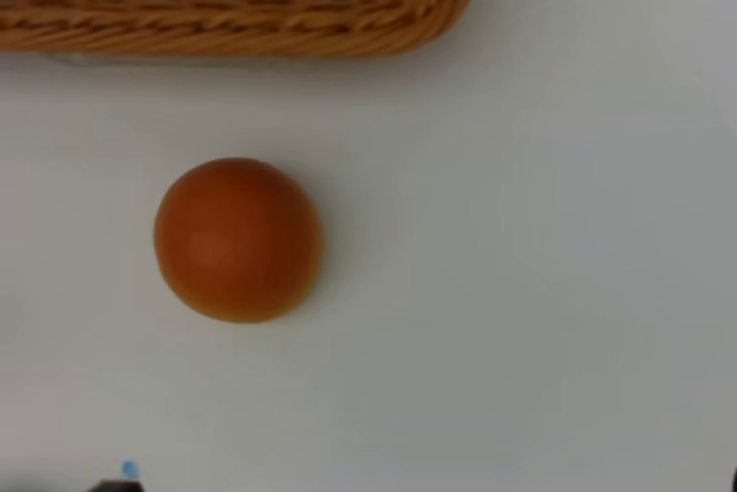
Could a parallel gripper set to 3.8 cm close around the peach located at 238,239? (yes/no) no
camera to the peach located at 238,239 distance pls Depth: 11.5 in.
